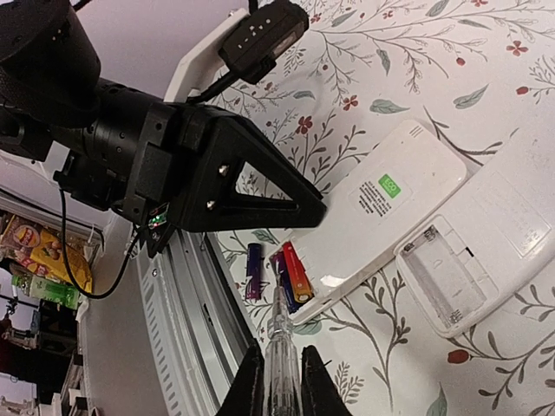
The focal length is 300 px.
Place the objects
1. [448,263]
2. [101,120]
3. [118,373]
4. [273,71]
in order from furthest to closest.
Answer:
[118,373] > [273,71] > [101,120] > [448,263]

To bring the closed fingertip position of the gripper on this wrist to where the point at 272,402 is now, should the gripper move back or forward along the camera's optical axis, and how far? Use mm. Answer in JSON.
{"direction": "back", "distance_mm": 32}

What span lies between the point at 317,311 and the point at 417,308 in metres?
0.059

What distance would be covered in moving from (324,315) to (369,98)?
15.5 centimetres

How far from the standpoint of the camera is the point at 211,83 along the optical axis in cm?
17.9

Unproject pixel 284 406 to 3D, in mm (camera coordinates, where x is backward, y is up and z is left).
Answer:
(-61, -48, -1)

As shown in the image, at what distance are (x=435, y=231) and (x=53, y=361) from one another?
119.56 inches

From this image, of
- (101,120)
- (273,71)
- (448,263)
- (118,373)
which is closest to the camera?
(448,263)

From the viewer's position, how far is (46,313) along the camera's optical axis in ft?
8.570

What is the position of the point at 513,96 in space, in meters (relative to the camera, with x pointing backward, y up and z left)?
(-0.124, 0.063, -0.135)

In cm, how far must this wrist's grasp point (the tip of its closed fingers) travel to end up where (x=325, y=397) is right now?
3.6

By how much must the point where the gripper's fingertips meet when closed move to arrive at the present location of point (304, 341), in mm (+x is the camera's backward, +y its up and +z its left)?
(-79, -32, -15)

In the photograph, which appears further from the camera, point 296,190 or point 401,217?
point 296,190

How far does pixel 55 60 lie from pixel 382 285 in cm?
20.5

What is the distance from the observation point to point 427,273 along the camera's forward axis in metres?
0.129

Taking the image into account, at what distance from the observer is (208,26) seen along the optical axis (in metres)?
0.480

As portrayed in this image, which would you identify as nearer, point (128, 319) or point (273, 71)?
point (273, 71)

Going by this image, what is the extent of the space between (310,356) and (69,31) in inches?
6.70

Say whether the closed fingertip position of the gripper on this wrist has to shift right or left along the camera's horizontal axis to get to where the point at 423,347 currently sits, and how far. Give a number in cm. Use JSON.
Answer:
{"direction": "right", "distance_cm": 7.0}

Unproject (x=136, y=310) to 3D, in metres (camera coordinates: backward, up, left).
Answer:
(-0.358, -0.143, 0.195)

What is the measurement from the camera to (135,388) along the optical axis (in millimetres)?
299

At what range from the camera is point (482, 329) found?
0.106m

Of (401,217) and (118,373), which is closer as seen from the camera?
(401,217)

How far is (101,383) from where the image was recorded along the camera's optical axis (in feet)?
1.300

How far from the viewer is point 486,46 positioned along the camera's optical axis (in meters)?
0.143

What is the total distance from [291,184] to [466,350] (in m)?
0.125

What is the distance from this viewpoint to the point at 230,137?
144 millimetres
